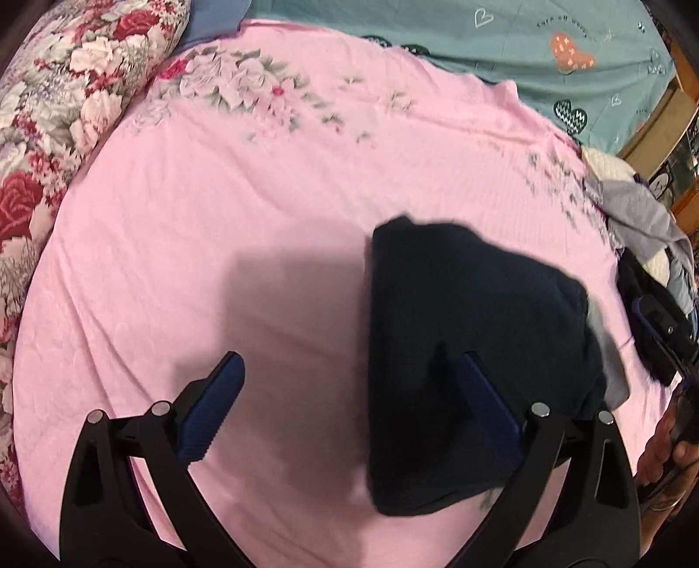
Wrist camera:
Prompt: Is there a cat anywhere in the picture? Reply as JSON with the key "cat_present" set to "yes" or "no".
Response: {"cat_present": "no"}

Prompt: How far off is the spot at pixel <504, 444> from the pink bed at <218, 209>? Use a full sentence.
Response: The segment joining the pink bed at <218, 209> and the spot at pixel <504, 444> has a length of 22.1 centimeters.

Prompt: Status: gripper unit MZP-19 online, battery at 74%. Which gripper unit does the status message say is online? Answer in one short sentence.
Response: The gripper unit online is MZP-19.

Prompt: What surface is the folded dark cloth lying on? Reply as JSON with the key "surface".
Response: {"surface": "a pink floral sheet"}

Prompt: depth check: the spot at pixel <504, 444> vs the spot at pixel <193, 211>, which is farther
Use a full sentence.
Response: Between the spot at pixel <504, 444> and the spot at pixel <193, 211>, the object deeper in the scene is the spot at pixel <193, 211>.

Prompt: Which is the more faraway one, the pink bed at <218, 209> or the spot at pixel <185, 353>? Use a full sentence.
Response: Comparing the spot at pixel <185, 353> and the pink bed at <218, 209>, the more distant object is the pink bed at <218, 209>.

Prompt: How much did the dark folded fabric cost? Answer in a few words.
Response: Can't tell from the photo.

